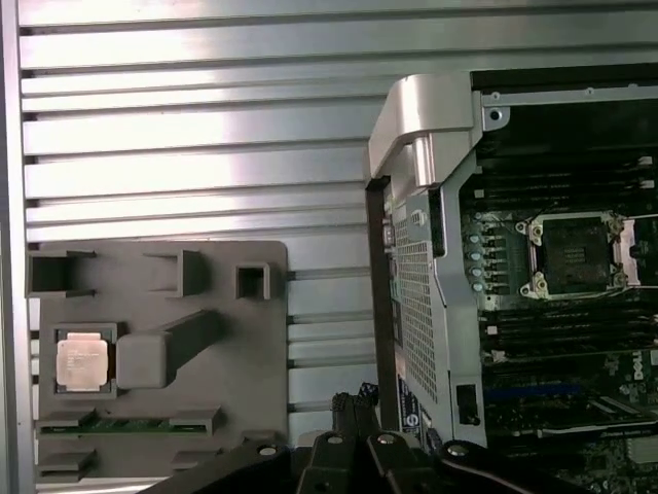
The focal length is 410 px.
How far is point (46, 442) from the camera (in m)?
0.355
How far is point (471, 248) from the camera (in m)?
0.354
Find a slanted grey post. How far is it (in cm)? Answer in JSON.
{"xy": [170, 345], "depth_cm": 23.2}
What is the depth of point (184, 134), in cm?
37.2
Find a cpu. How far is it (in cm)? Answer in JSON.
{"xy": [83, 362], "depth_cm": 34.3}
